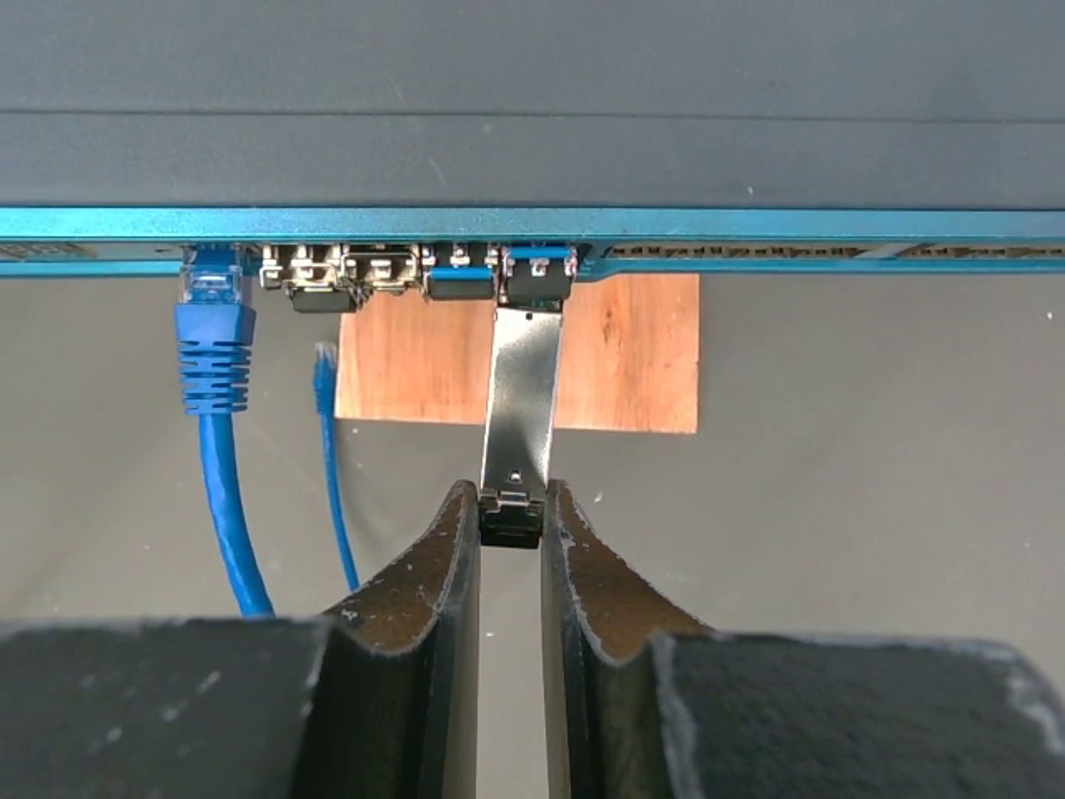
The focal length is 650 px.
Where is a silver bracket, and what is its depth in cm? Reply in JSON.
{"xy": [520, 425], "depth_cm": 13.5}
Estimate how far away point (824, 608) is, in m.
0.42
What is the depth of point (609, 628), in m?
0.07
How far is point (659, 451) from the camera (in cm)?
41.5
